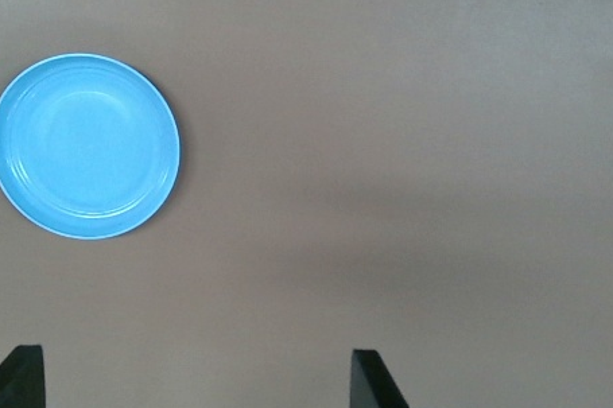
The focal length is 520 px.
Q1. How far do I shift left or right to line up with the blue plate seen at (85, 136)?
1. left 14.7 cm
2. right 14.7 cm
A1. 1. left 14.7 cm

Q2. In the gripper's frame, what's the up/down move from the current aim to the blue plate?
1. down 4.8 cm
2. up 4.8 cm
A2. 2. up 4.8 cm

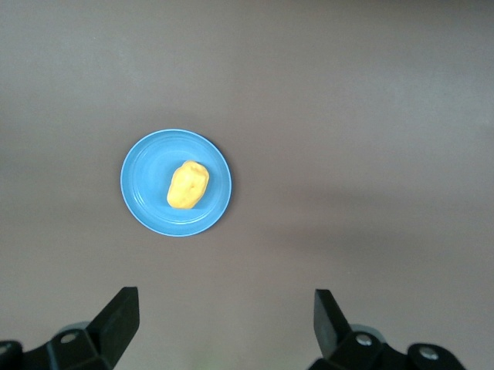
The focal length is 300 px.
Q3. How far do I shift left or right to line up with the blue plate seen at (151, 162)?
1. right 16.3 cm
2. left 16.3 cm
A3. 2. left 16.3 cm

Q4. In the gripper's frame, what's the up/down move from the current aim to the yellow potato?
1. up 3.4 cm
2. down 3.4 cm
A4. 1. up 3.4 cm

